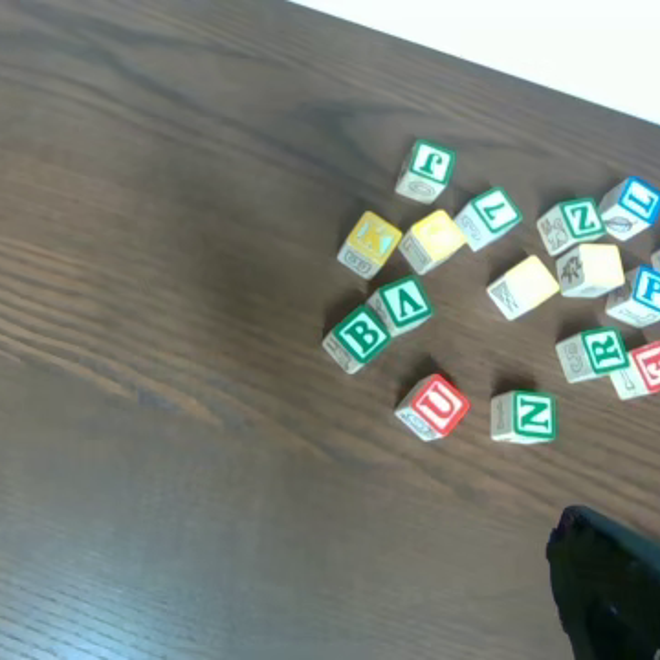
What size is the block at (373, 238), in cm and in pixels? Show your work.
Real span ≈ 4.1 cm
Edges: (352, 270), (386, 220)
Span in pixels = √((386 − 352)² + (270 − 220)²) = 60 px
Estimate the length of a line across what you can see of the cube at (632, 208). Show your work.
Real span ≈ 3.8 cm
Edges: (616, 186), (646, 227)
Span in pixels = √((646 − 616)² + (227 − 186)²) = 51 px
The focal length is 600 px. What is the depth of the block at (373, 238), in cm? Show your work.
Depth = focal length × real span / span in pixels = 600 × 4.1 / 60 = 41.0 cm
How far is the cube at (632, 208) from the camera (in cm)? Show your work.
Depth = focal length × real span / span in pixels = 600 × 3.8 / 51 = 44.7 cm
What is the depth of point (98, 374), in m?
0.390
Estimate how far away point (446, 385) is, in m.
0.382
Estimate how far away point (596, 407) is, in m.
0.423
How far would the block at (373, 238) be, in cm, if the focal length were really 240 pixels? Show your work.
Depth = focal length × real span / span in pixels = 240 × 4.1 / 60 = 16.4 cm
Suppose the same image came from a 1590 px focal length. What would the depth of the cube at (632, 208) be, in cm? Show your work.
Depth = focal length × real span / span in pixels = 1590 × 3.8 / 51 = 118.5 cm
